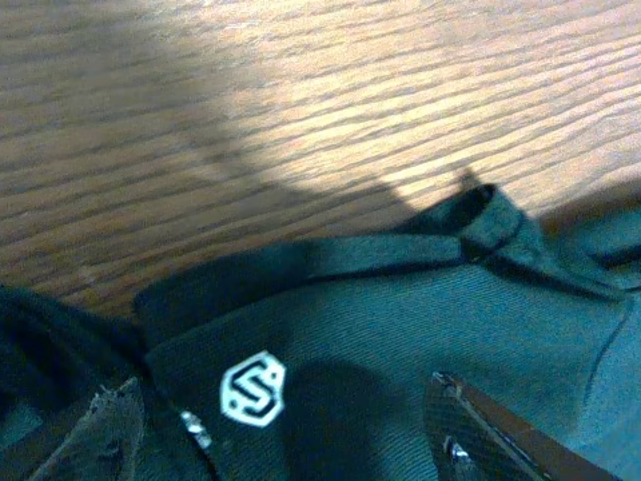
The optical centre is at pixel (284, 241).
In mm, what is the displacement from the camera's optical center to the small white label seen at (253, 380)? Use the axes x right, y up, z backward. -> [-9, -37, -116]
